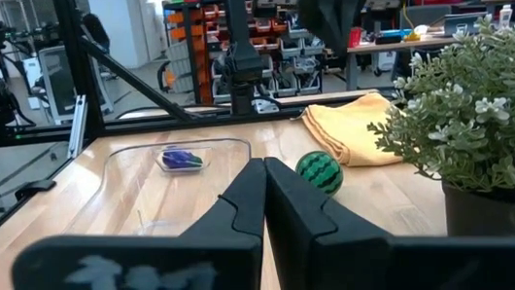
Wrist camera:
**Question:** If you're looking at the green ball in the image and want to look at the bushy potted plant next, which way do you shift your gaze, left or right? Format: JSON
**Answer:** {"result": "right"}

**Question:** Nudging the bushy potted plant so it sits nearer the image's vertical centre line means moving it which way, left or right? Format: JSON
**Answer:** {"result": "left"}

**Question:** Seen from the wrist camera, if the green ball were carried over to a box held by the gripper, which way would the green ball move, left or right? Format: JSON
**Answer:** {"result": "left"}

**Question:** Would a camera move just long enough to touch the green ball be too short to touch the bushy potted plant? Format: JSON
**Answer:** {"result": "no"}

